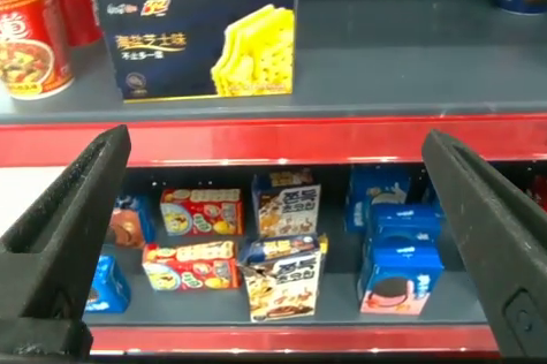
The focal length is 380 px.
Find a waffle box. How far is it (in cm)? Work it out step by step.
Position in the image: (198, 25)
Edge pixels: (105, 39), (294, 30)
Size in pixels = sqrt((294 - 105)^2 + (39 - 30)^2) = 189 px
Real size: about 15.8 cm
Distance = focal length * real size / size in pixels = 380 * 15.8 / 189 = 31.8 cm
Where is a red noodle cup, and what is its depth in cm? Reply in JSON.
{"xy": [14, 12], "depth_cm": 31.1}
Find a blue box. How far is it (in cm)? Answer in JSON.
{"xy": [109, 296], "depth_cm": 59.9}
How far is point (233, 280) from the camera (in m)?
0.63
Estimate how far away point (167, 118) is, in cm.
33.7
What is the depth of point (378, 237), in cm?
57.9
